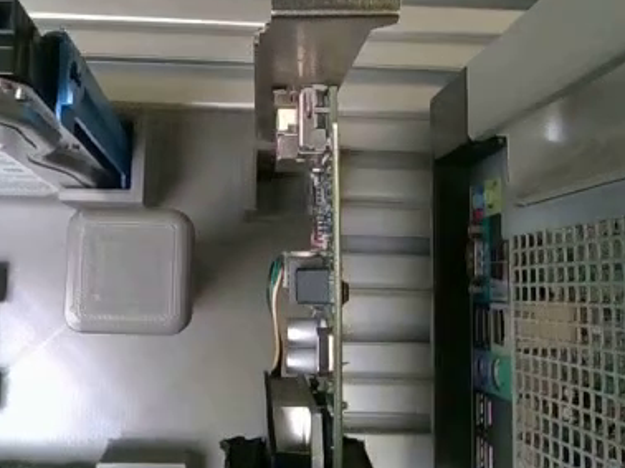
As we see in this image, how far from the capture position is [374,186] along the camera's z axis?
1.001ft

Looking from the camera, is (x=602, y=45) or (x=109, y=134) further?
(x=109, y=134)

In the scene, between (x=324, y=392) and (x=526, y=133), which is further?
(x=526, y=133)

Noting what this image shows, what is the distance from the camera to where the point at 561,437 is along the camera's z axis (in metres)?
0.21

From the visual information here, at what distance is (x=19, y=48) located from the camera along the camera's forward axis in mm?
139

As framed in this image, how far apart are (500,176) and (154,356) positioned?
162 millimetres

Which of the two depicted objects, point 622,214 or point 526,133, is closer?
point 622,214

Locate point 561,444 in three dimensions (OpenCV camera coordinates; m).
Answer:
(0.077, 0.066, 0.214)

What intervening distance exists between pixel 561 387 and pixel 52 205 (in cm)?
21.2

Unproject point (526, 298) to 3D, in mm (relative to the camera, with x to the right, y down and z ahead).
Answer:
(76, 23, 242)

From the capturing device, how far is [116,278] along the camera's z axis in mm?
144

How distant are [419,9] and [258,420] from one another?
0.675 ft

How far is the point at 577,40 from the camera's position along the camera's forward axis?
179 millimetres

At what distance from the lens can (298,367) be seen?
0.477 ft

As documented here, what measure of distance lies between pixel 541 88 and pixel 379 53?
0.12m

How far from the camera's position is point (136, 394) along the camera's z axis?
0.28 metres

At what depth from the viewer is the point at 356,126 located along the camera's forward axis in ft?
1.00

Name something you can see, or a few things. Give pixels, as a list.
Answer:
- gpu (318, 258)
